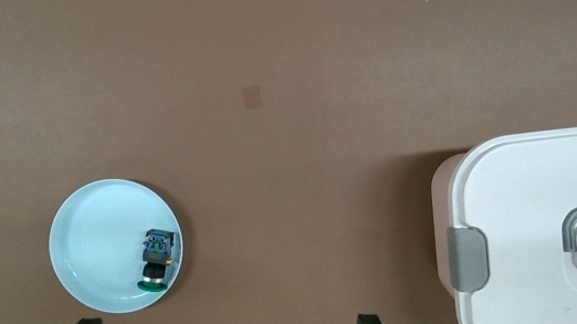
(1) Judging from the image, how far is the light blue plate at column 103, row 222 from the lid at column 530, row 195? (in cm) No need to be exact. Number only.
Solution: 52
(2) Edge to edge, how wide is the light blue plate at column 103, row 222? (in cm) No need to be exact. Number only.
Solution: 18
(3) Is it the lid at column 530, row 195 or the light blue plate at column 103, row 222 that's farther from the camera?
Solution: light blue plate
